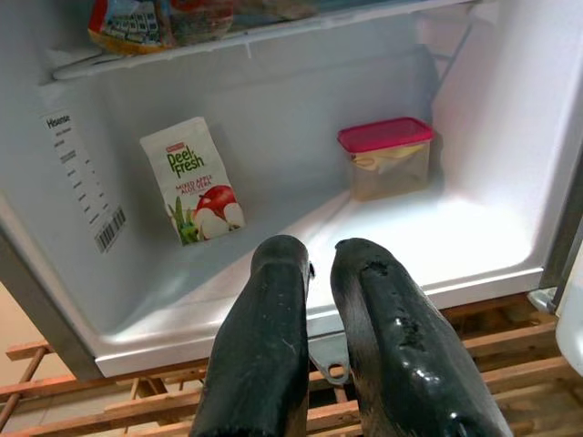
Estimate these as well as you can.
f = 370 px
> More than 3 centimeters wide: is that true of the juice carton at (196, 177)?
Yes
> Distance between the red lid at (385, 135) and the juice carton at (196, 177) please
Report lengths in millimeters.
216 millimeters
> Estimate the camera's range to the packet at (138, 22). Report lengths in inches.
12 inches
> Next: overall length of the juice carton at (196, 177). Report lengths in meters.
0.12 meters
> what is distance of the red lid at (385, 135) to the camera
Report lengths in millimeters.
417 millimeters
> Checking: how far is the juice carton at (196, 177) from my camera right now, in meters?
0.39 meters
